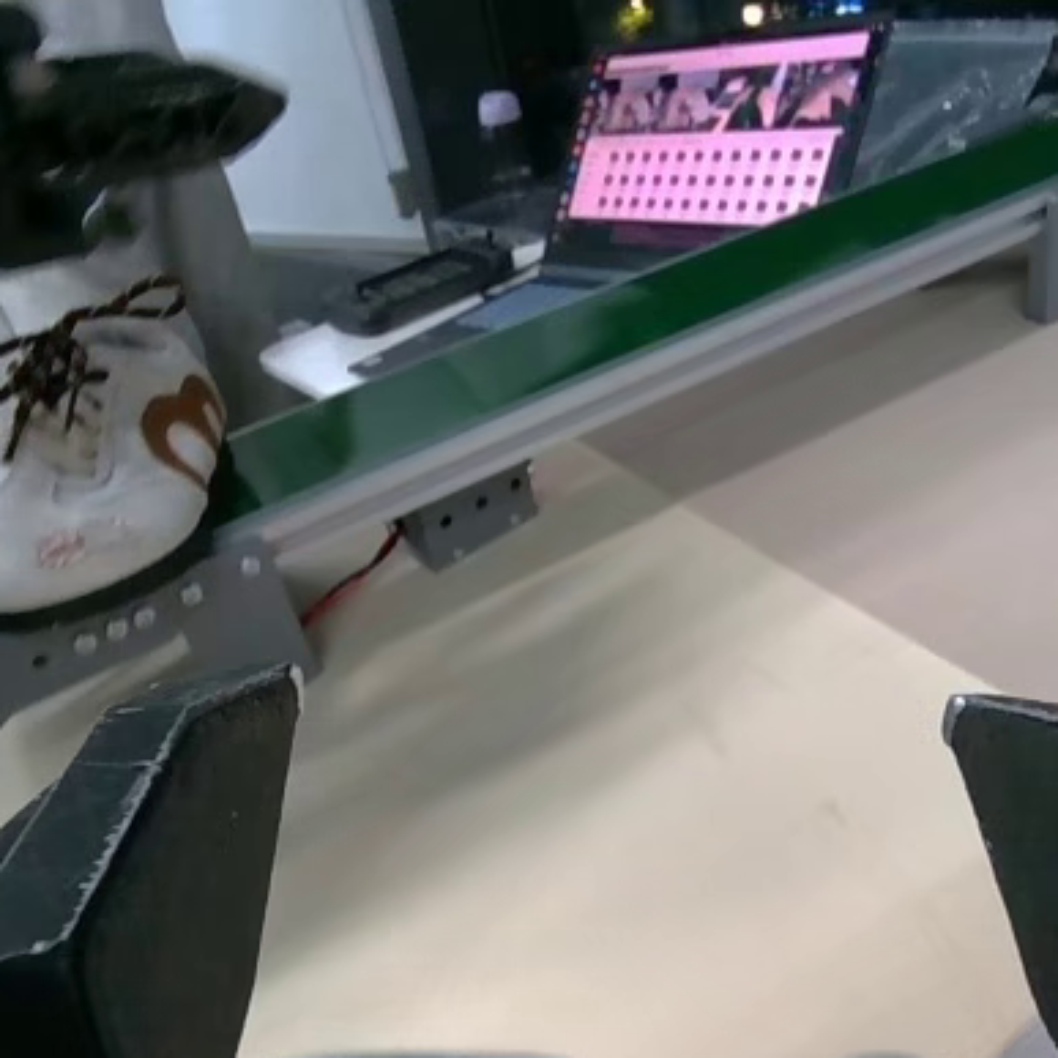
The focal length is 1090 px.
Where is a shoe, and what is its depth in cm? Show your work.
Position in the image: (113, 425)
Opposite edges: (18, 340), (119, 580)
Apparent span = √((119 − 18)² + (580 − 340)²) = 260 px
Real span ≈ 8.6 cm
Depth = focal length × real span ÷ apparent span = 1090 × 8.6 ÷ 260 = 36.1 cm
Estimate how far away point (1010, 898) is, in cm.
9.5
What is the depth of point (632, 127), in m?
0.916
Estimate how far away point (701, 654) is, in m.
0.392
